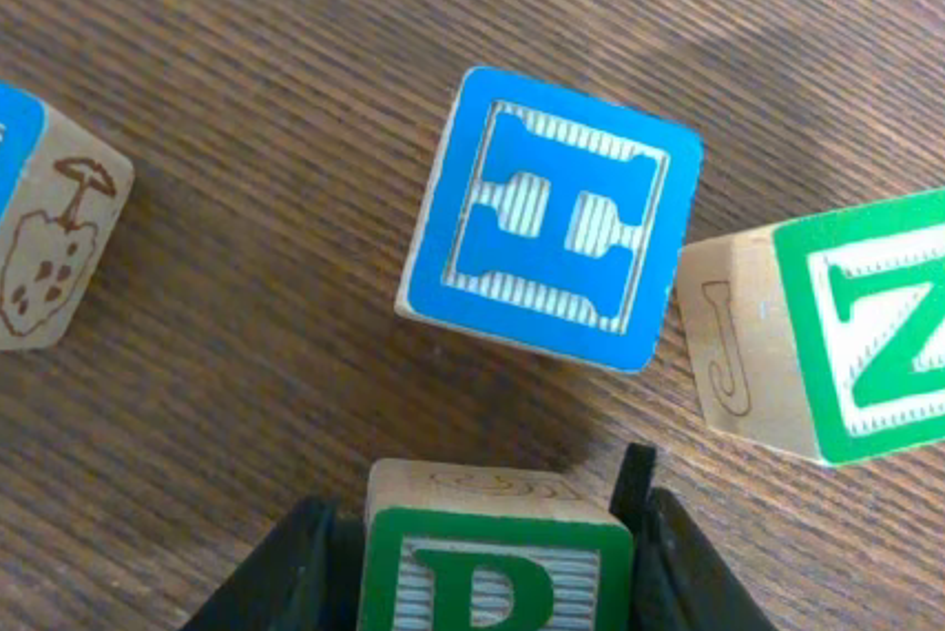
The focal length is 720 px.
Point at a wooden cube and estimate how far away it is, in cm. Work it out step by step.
Position in the image: (853, 326)
Edge pixels: (826, 212), (882, 454)
Apparent size = √((882 − 826)² + (454 − 212)²) = 248 px
True size ≈ 3.0 cm
Depth = focal length × true size ÷ apparent size = 720 × 3.0 ÷ 248 = 8.7 cm
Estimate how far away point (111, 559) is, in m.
0.105
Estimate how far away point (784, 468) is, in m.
0.116
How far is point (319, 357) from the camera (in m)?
0.109
